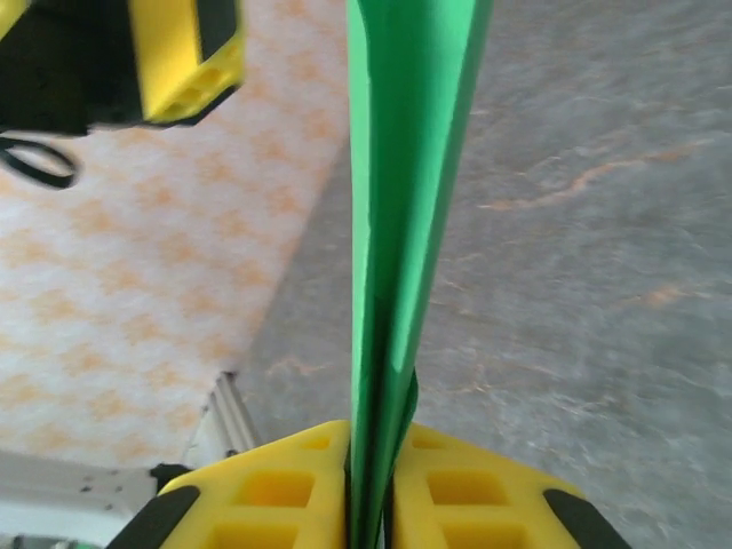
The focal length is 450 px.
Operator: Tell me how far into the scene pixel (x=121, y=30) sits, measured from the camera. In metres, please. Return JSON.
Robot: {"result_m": 0.176}
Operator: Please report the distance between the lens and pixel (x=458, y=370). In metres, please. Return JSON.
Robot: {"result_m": 0.382}
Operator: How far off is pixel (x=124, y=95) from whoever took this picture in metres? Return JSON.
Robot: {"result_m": 0.182}
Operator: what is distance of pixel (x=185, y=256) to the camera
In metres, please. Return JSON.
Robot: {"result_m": 0.716}
